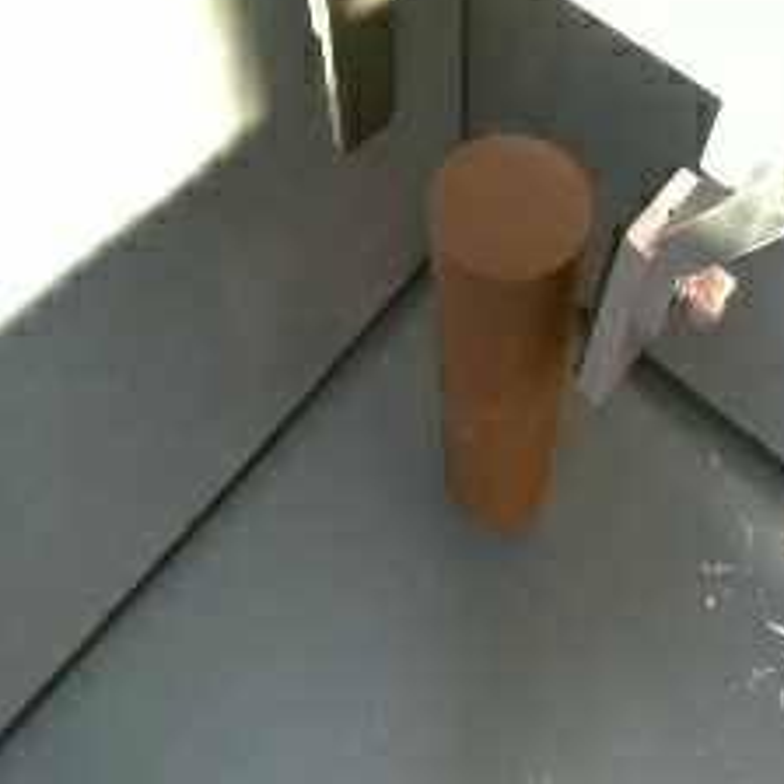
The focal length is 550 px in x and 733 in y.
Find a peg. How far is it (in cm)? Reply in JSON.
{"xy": [498, 327], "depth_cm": 13.3}
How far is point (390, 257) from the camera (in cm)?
25.1
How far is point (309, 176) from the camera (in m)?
0.22
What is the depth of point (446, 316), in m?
0.14
